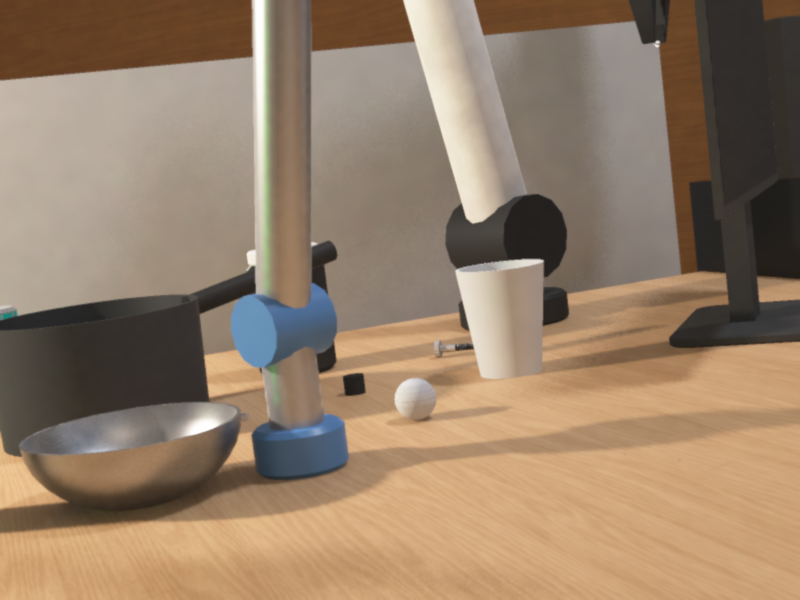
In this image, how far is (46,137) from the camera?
1.67 metres

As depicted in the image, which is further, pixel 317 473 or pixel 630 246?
pixel 630 246

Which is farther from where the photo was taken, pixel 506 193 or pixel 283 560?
pixel 506 193

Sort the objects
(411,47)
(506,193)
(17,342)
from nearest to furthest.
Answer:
(17,342) → (506,193) → (411,47)

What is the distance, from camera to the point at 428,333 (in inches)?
63.76

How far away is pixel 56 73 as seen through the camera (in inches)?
186.06

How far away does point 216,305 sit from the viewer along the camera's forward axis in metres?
1.28

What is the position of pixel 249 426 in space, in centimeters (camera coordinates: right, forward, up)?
(-13.6, 117.1, -11.4)

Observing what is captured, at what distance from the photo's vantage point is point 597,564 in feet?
2.25

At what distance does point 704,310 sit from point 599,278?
0.50m

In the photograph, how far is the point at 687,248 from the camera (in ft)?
12.94

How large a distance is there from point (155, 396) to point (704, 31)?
57.2 centimetres

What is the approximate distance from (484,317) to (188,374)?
285 millimetres

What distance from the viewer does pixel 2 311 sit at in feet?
4.68

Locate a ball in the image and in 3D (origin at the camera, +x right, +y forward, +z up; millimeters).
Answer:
[415,399], at (13, 1092, -84)

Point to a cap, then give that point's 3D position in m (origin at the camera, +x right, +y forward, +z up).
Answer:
(354,384), at (-0.044, 1.258, -0.082)

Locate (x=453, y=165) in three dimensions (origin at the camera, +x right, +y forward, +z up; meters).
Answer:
(0.065, 1.577, 0.163)

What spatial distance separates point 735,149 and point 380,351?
1.628 feet

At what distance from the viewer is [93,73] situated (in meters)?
1.69
